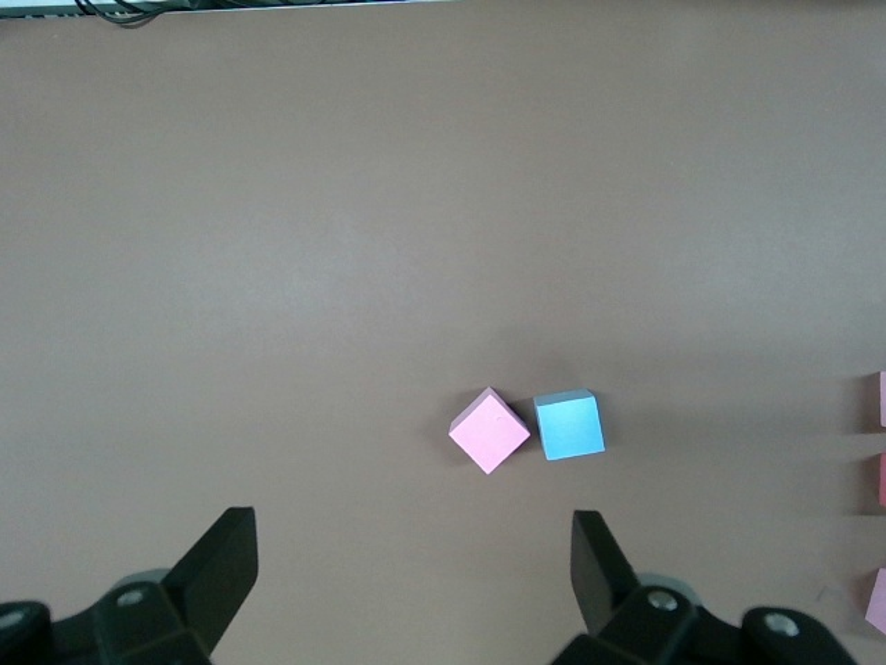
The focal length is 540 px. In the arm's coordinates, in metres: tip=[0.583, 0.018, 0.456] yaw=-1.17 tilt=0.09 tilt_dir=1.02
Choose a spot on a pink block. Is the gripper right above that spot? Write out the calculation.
Pink block: pixel (489, 430)
Where the gripper would land: (461, 387)
Gap right in the image ≈ 0.030 m
Gap up in the image ≈ -0.040 m
Image right, in the arm's axes = (cos(yaw), sin(yaw)) = (cos(-1.17), sin(-1.17)) = (0.390, -0.921)
Image up, in the arm's axes = (-sin(yaw), cos(yaw)) = (0.921, 0.390)
Move = gap right * image right + gap up * image up = 0.030 * (0.390, -0.921) + (-0.040) * (0.921, 0.390) = (-0.025, -0.043) m
New position = tip + move = (0.583, 0.018) + (-0.025, -0.043) = (0.558, -0.025) m
Distance to move = sqrt((-0.025)^2 + (-0.043)^2) = 0.050 m
Lined up (within 0.02 m)? 0.050 >= 0.02, so no
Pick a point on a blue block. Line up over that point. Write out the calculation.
Blue block: pixel (569, 424)
Where the gripper would land: (461, 387)
Gap right in the image ≈ 0.113 m
Gap up in the image ≈ -0.035 m
Image right, in the arm's axes = (cos(yaw), sin(yaw)) = (cos(-1.17), sin(-1.17)) = (0.390, -0.921)
Image up, in the arm's axes = (-sin(yaw), cos(yaw)) = (0.921, 0.390)
Move = gap right * image right + gap up * image up = 0.113 * (0.390, -0.921) + (-0.035) * (0.921, 0.390) = (0.012, -0.118) m
New position = tip + move = (0.583, 0.018) + (0.012, -0.118) = (0.595, -0.100) m
Distance to move = sqrt(0.012^2 + (-0.118)^2) = 0.119 m
Lined up before moving (within 0.02 m)? 0.119 >= 0.02, so no
